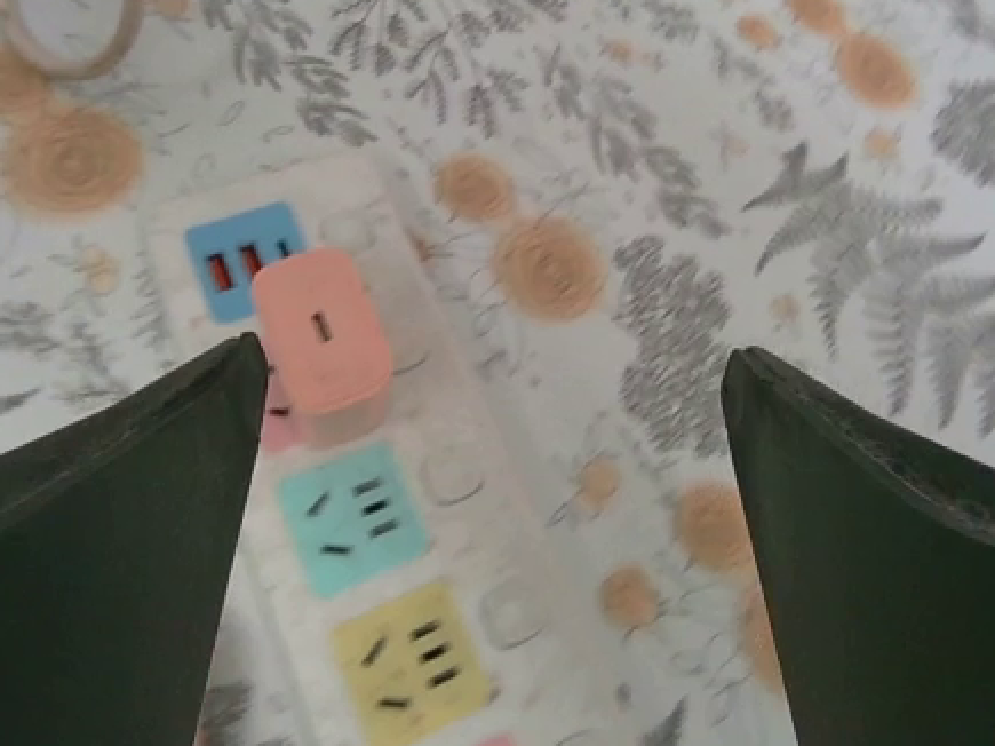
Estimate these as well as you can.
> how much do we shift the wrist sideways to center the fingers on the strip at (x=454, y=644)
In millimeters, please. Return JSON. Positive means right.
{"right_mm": -11}
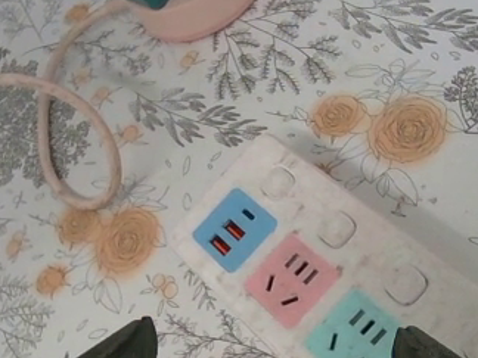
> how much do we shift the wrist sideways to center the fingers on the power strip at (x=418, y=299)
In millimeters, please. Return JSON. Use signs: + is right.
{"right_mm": 58}
